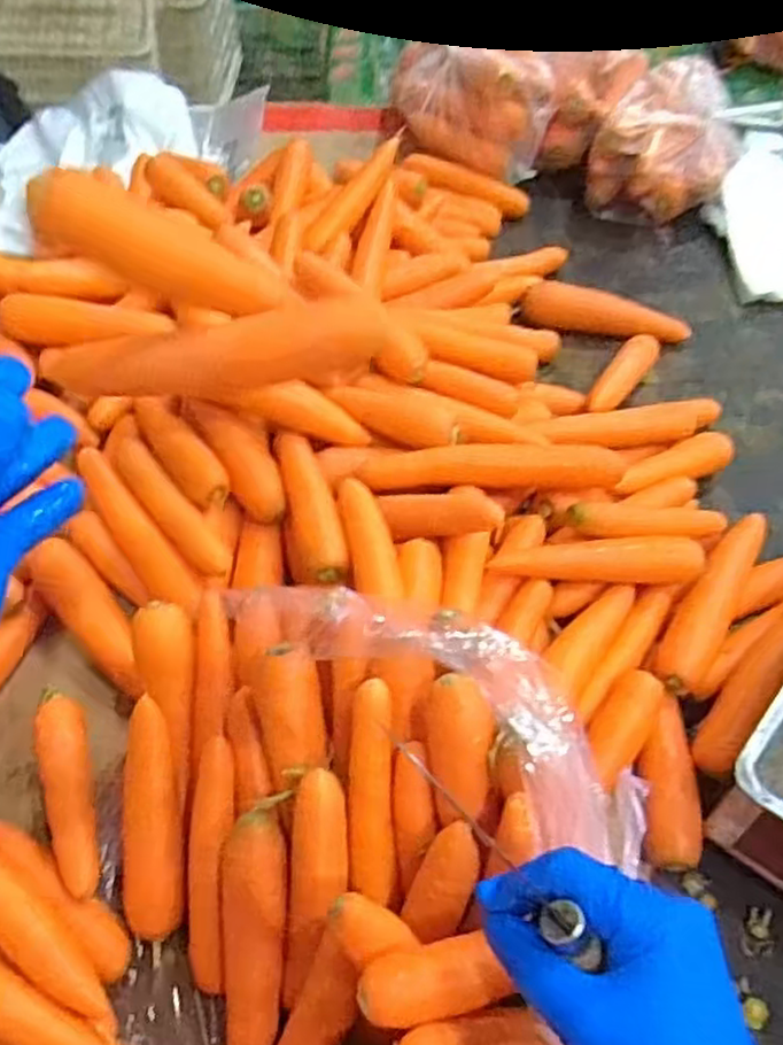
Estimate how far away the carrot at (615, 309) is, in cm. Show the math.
Edges: (521, 299), (691, 333)
Actual size ≈ 17.3 cm
Apparent size = √((691 - 521)² + (333 - 299)²) = 173 px
Focal length ≈ 800 px
Distance = focal length × actual size / apparent size = 800 × 17.3 / 173 = 80.0 cm
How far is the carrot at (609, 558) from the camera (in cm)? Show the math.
Edges: (490, 562), (705, 560)
Actual size ≈ 15.8 cm
Apparent size = √((705 - 490)² + (562 - 560)²) = 215 px
Distance = focal length × actual size / apparent size = 800 × 15.8 / 215 = 58.8 cm
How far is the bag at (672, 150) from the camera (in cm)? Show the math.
Edges: (661, 60), (661, 225)
Actual size ≈ 18.5 cm
Apparent size = 225 - 60 = 165 px
Distance = focal length × actual size / apparent size = 800 × 18.5 / 165 = 89.7 cm
